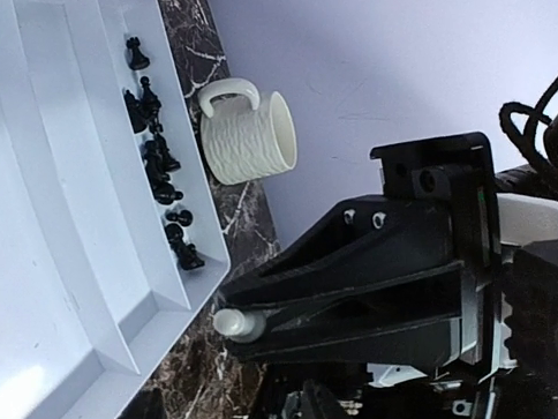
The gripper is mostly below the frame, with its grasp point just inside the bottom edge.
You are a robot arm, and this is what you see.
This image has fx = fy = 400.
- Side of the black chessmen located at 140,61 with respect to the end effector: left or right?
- Left.
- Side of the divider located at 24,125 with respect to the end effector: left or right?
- Left.
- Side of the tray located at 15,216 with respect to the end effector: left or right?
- Left.
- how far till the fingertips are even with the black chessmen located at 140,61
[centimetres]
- 28.2 centimetres.
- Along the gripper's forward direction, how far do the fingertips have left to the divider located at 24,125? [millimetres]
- 138 millimetres.
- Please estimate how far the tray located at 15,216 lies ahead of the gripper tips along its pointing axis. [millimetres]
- 122 millimetres.
